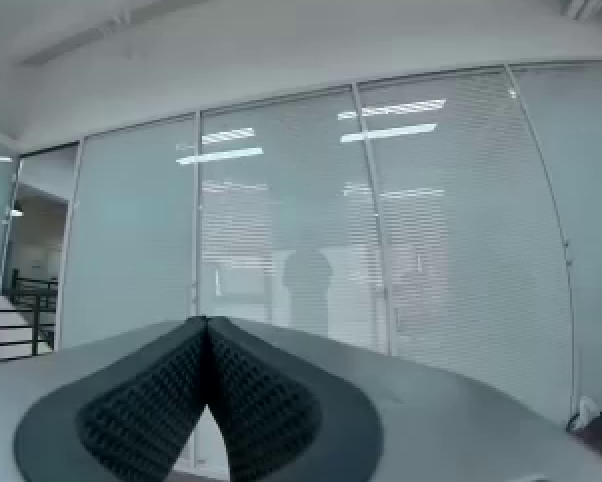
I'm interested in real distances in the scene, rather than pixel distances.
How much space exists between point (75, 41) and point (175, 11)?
3.095 feet

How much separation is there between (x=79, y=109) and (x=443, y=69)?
8.276 feet

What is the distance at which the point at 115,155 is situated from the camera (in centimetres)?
164.3

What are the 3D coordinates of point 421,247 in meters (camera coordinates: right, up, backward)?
(0.597, -0.042, -1.572)

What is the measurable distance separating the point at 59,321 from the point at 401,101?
97.87 inches

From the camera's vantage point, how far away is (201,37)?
1.702 metres

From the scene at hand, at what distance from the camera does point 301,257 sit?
5.185ft

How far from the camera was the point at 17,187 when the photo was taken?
1676 mm

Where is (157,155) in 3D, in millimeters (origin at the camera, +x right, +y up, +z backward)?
(-861, 506, -1634)

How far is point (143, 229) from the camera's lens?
62.86 inches

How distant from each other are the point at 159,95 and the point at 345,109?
1204 mm

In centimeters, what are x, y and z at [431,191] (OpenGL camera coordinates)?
(67.9, 23.4, -159.3)

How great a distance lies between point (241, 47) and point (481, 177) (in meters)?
1.625

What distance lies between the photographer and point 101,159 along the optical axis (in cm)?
164.5

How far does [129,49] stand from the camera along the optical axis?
1.692 meters

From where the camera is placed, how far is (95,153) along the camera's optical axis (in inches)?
64.86

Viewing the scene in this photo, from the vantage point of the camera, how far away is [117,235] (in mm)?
1594

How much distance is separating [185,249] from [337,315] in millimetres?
853
